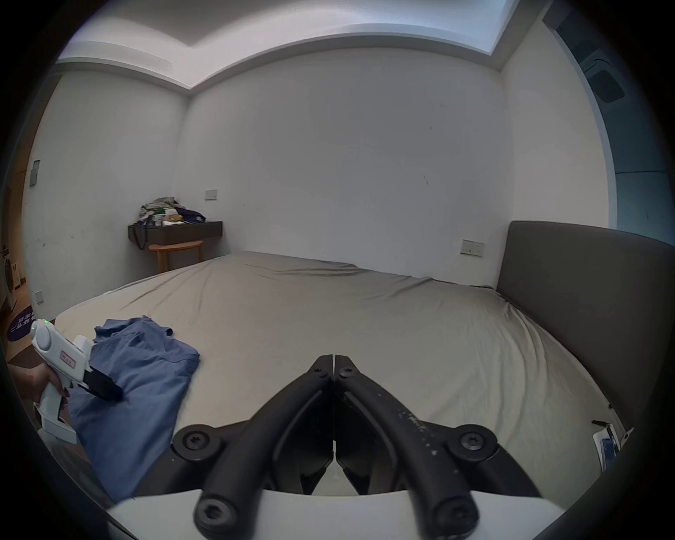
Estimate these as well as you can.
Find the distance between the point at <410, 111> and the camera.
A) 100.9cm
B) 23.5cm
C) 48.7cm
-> A
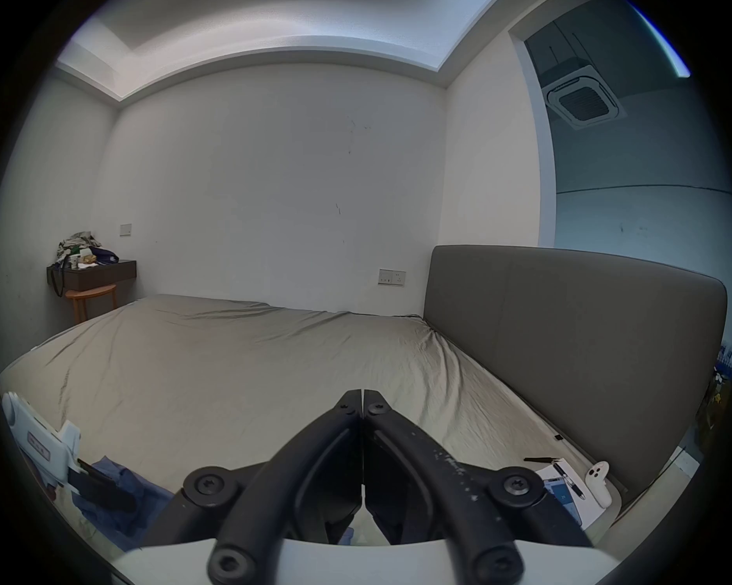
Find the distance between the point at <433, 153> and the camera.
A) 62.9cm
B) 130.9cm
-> B
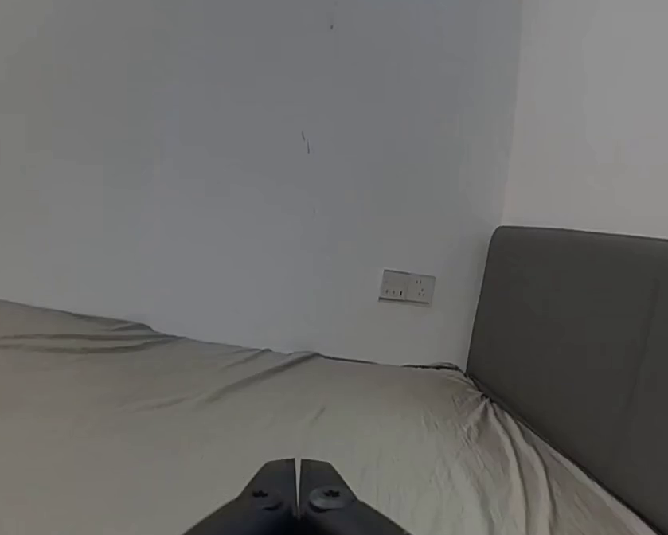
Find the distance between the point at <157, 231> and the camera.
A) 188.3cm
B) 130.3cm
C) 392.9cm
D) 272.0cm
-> B
